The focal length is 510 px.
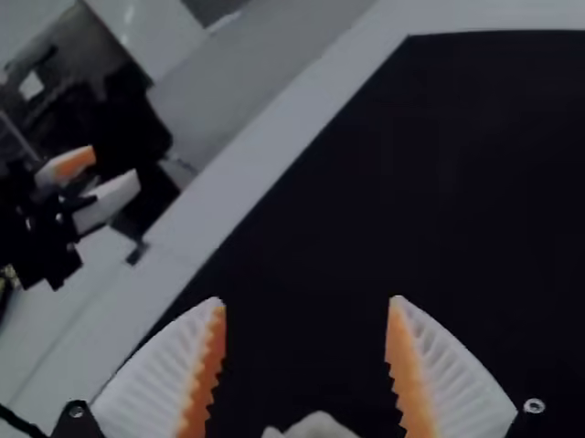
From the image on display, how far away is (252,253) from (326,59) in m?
0.584

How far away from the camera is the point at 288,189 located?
27.99 inches

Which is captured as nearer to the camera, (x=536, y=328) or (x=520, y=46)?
(x=536, y=328)

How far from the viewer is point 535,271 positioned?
1.255ft

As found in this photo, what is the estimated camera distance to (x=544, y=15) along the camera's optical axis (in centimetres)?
70.1

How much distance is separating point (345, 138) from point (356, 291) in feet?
1.032

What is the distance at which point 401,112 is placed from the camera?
2.313 feet

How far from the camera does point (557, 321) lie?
0.336 meters

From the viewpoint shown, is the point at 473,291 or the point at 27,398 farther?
the point at 27,398

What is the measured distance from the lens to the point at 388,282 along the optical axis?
47.4 centimetres

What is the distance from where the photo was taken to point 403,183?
22.67 inches

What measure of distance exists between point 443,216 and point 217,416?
304mm

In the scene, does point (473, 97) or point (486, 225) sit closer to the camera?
point (486, 225)

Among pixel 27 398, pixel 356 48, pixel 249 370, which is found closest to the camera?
pixel 249 370

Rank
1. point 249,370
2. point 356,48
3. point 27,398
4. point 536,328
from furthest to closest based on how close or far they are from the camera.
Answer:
point 356,48 → point 27,398 → point 249,370 → point 536,328

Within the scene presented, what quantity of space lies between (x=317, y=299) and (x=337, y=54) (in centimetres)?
70.3

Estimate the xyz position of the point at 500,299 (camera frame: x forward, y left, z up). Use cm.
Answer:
(38.5, -16.7, -5.8)

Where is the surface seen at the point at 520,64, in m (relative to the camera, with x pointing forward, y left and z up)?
(0.627, -0.321, 0.241)

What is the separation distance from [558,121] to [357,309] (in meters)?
0.318

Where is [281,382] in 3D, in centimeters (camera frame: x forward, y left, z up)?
(45.4, 1.7, -14.3)

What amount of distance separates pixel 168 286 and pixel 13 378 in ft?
1.363

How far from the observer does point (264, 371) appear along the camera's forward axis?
18.69 inches

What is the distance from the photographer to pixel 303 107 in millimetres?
913
